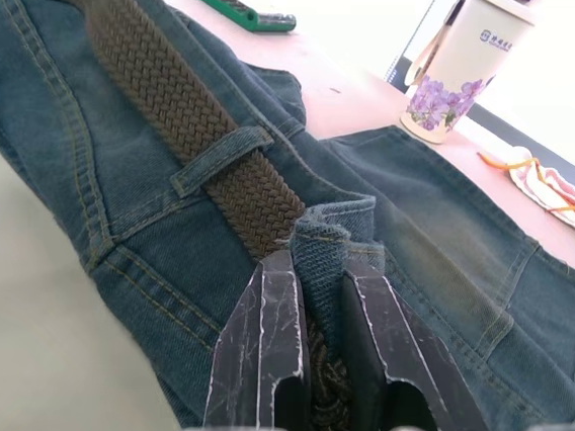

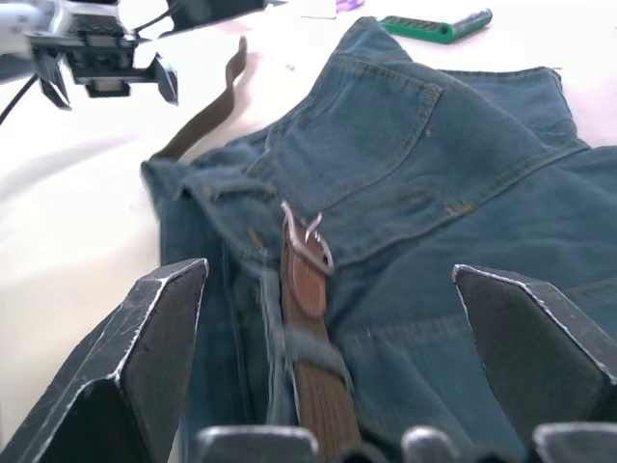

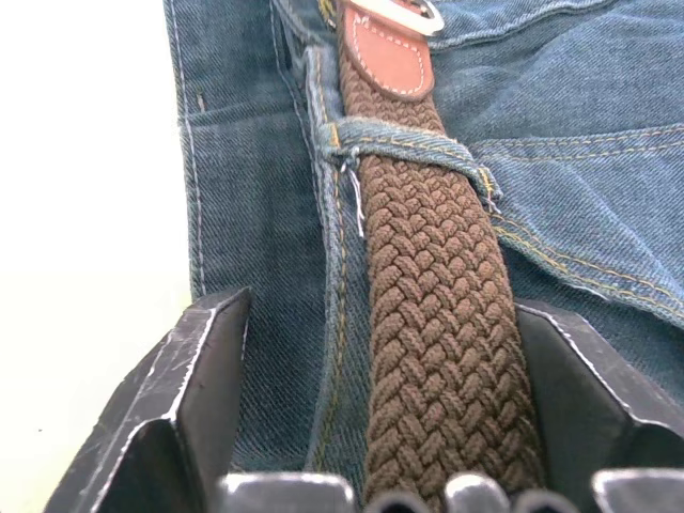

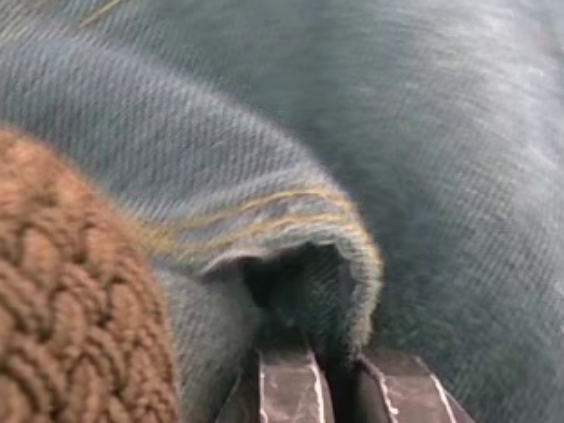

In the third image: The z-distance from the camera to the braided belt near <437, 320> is 8.1 centimetres.
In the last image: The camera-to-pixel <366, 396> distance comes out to 7.4 centimetres.
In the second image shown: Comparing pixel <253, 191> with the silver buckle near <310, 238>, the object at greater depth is pixel <253, 191>.
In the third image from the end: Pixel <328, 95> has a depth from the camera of 40.2 centimetres.
